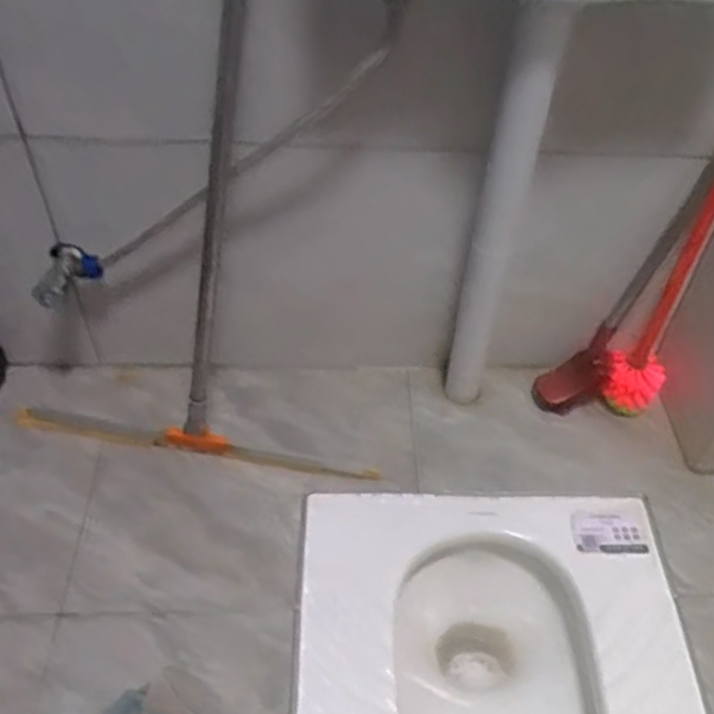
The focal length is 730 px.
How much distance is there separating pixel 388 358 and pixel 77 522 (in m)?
0.450

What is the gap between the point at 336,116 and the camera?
735 millimetres

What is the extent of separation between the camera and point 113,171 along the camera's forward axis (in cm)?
81.7

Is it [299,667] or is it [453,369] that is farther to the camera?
[453,369]

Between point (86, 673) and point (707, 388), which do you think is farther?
point (707, 388)

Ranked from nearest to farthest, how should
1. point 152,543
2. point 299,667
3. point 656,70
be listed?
point 656,70 < point 299,667 < point 152,543

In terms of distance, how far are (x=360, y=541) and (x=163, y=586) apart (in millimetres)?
226

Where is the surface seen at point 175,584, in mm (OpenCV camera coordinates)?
(-200, 253, 825)

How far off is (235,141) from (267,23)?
0.130m

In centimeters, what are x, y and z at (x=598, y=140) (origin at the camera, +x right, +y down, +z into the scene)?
(24.8, -22.2, 74.5)

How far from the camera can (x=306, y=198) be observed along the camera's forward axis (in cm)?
83.9

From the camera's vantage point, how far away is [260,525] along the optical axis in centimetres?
86.0

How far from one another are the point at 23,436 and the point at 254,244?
0.376 meters

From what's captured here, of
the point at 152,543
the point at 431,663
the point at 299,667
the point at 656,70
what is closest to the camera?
the point at 656,70

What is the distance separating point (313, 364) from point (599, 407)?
40.0 cm

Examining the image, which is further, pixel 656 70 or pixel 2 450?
pixel 2 450

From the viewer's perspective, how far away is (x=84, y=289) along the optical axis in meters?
0.912

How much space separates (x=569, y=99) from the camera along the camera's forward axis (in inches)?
27.33

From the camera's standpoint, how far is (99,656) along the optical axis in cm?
77.1

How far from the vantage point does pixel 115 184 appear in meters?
0.828

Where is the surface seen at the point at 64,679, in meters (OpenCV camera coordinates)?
(-0.296, 0.327, 0.758)

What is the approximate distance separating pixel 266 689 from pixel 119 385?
0.454 meters

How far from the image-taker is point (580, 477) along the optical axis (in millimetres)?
927
